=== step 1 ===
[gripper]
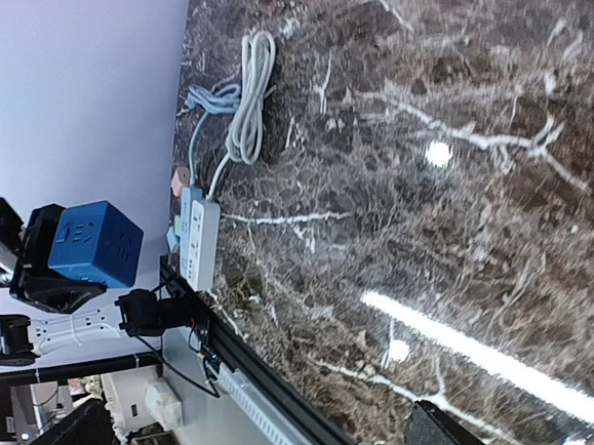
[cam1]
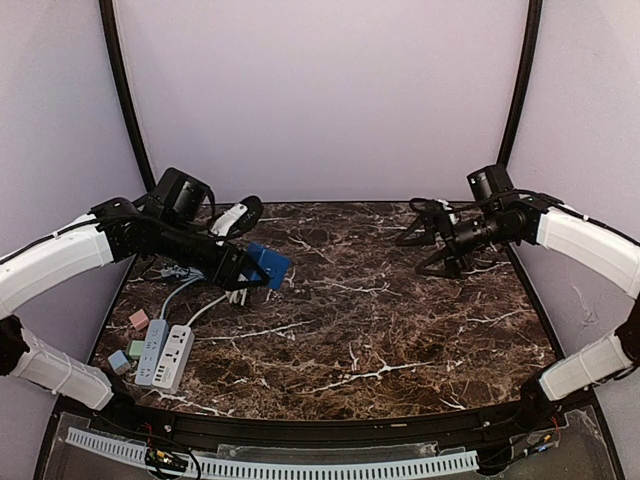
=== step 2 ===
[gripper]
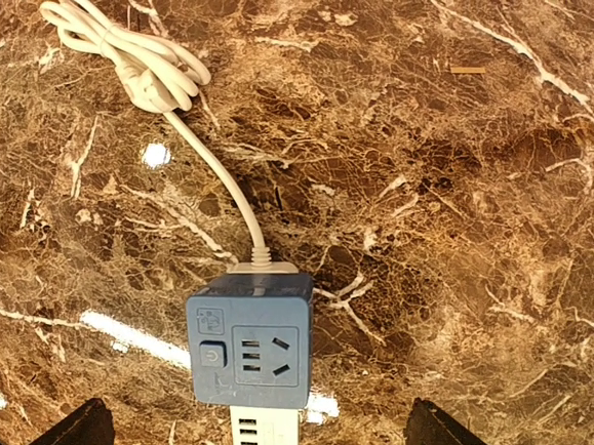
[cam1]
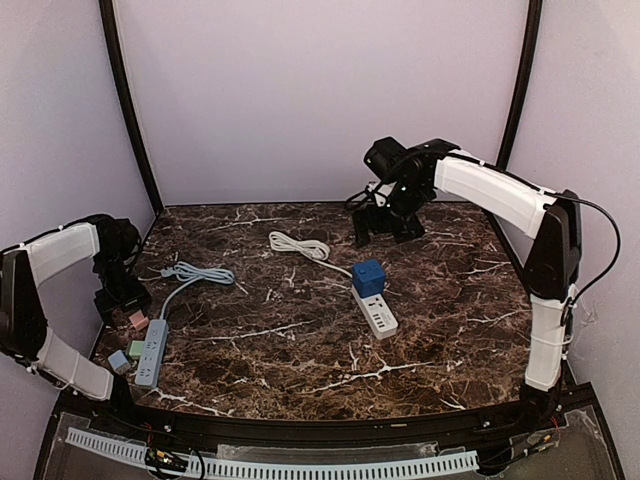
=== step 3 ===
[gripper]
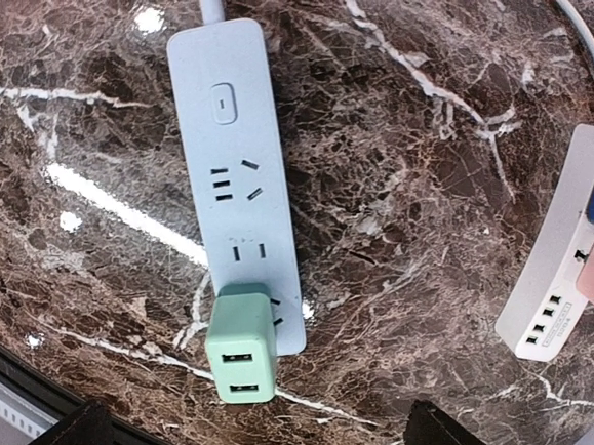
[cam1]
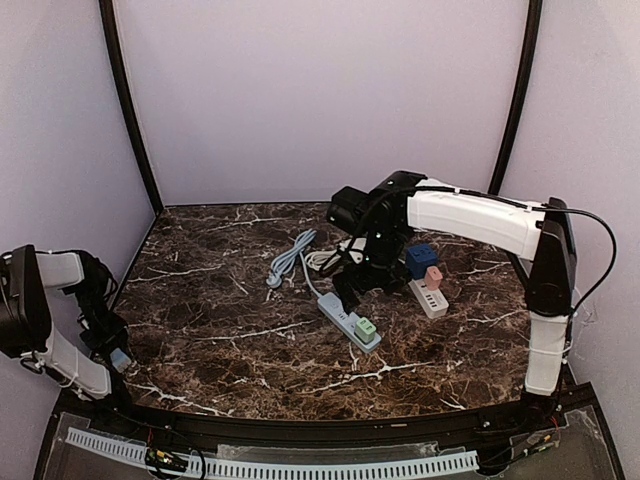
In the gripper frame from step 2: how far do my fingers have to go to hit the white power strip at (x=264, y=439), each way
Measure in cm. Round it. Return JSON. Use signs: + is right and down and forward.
{"right_cm": 0, "down_cm": 14, "forward_cm": 9}
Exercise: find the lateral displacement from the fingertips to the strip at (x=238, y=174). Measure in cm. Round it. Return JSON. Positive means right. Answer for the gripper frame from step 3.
{"right_cm": -1}
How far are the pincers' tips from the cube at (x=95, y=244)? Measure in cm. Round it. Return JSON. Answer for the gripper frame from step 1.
{"estimate_cm": 22}
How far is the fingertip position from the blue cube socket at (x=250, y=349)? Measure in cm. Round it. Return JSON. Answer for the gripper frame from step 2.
{"estimate_cm": 7}
